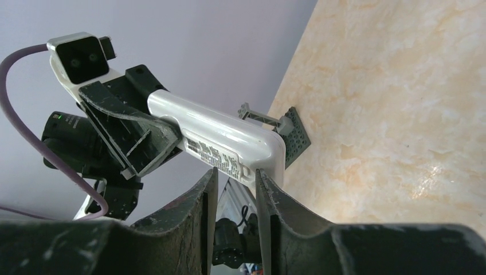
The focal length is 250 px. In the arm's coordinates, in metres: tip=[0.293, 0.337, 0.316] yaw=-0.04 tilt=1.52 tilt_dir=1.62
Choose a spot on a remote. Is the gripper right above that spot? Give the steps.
Remote: pixel (229, 138)
Spot straight below the gripper: (467, 235)
Error right in the picture: about 0.001 m
Error up in the picture: about 0.022 m
Picture right, in the arm's axes = (cos(yaw), sin(yaw)) = (cos(-0.04), sin(-0.04)) = (0.999, -0.040)
Picture up, in the arm's axes = (-sin(yaw), cos(yaw)) = (0.040, 0.999)
Move = error right * picture right + error up * picture up = 0.001 * (0.999, -0.040) + 0.022 * (0.040, 0.999) = (0.002, 0.022) m
Target = tip + move = (0.293, 0.337) + (0.002, 0.022) = (0.295, 0.359) m
Distance to move = sqrt(0.002^2 + 0.022^2) = 0.022 m
Lined up (within 0.02 m)? 0.022 >= 0.02, so no
